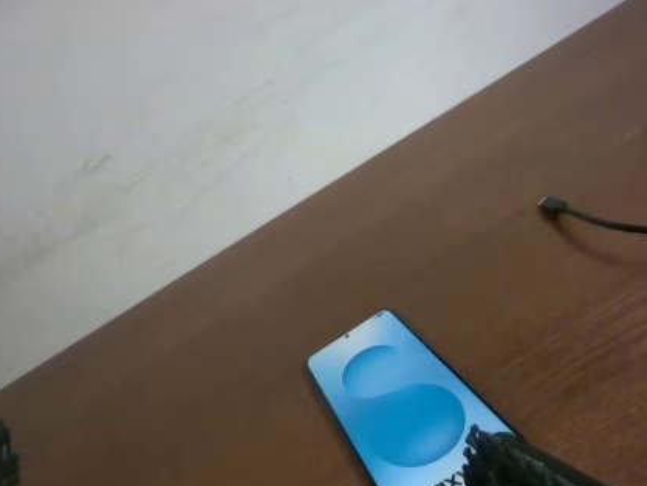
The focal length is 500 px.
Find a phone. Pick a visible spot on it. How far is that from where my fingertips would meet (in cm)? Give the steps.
Where the fingertips would meet: pixel (246, 454), depth ≈ 9.5 cm
Phone: pixel (403, 401), depth ≈ 30.1 cm
Forward = object depth - fingertip depth = 30.1 - 9.5 = 20.6 cm
Right of the fingertips ≈ 9.2 cm
Down from the fingertips ≈ 4.1 cm
Straight-line distance = sqrt(forward^2 + right^2 + down^2) = sqrt(20.6^2 + 9.2^2 + 4.1^2) = 22.9 cm
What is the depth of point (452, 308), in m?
0.35
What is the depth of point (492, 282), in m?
0.35
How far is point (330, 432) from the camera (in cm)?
32.3
